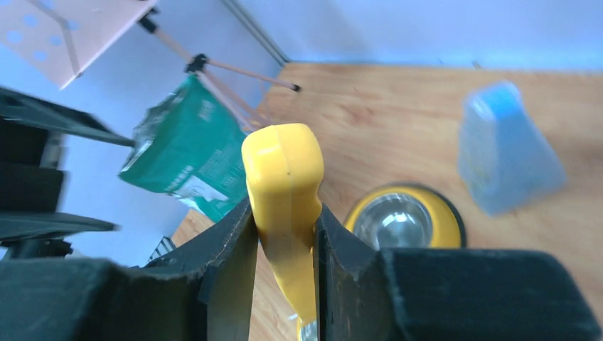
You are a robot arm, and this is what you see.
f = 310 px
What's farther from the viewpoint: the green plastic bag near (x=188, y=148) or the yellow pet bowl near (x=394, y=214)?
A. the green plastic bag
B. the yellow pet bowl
B

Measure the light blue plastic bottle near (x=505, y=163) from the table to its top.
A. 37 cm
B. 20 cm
B

